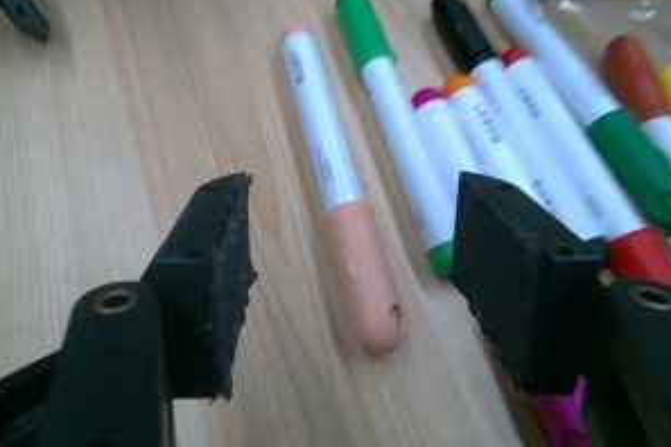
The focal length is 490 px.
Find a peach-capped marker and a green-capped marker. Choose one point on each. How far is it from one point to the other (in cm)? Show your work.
Peach-capped marker: pixel (369, 292), depth ≈ 15.2 cm
Green-capped marker: pixel (432, 206), depth ≈ 16.8 cm
Difference in the image plane ≈ 3.5 cm
Depth difference = 16.8 - 15.2 = 1.6 cm
Distance = √(difference in the image plane² + depth difference²) = √(3.5² + 1.6²) = 3.8 cm
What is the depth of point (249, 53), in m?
0.214
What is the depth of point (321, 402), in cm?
14.7
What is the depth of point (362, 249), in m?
0.159
